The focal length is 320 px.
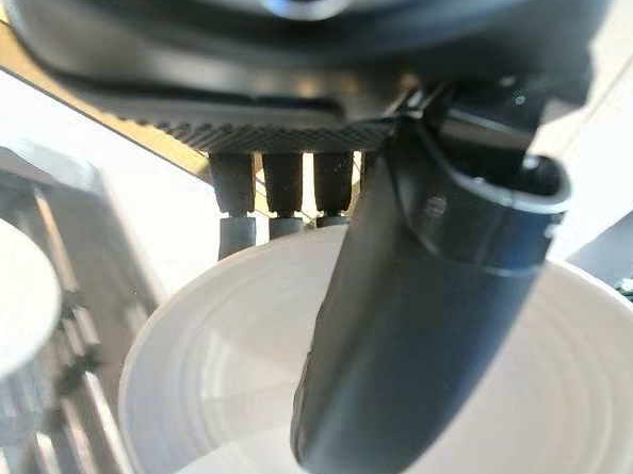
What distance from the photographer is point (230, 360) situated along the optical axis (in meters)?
0.139

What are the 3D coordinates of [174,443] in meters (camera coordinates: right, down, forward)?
(-0.065, 0.094, 0.142)

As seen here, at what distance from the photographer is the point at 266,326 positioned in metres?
0.131

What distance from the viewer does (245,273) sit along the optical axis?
104mm

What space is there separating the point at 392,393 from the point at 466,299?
27 millimetres

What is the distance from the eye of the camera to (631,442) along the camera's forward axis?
118 mm

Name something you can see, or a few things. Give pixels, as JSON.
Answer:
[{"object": "plate", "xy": [212, 382]}]

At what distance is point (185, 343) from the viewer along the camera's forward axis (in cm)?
12.6

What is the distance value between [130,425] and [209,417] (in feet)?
0.105

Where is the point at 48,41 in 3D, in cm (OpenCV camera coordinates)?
(-3.5, -2.6, 4.4)

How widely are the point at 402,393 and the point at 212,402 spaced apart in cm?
11.3

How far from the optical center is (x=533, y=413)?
126 millimetres

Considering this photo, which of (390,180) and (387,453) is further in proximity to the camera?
(387,453)

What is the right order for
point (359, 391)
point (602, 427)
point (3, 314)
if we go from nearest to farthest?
point (359, 391) → point (602, 427) → point (3, 314)

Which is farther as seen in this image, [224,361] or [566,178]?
[224,361]

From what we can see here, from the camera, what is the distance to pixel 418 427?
71 millimetres

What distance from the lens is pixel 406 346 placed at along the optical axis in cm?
6.1

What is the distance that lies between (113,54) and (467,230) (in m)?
0.055
